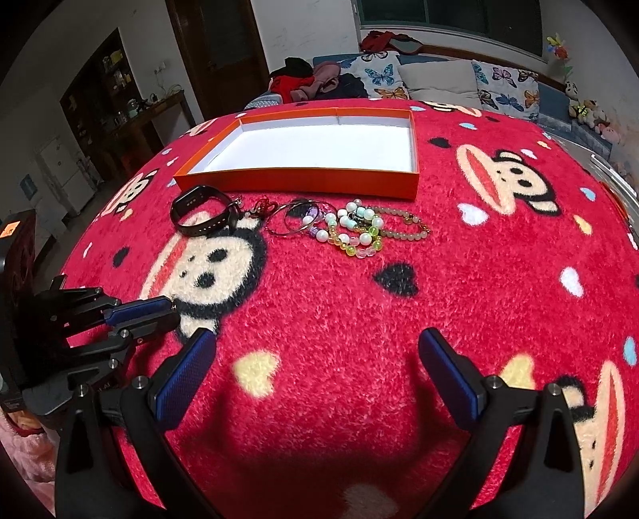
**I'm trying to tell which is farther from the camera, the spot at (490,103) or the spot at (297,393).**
spot at (490,103)

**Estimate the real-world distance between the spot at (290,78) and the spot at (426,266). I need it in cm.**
157.5

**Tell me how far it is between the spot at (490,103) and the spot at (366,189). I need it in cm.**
177.8

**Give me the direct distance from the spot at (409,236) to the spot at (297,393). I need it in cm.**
14.2

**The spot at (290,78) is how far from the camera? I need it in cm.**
121.5

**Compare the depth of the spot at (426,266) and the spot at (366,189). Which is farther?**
spot at (366,189)

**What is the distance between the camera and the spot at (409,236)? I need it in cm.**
18.8

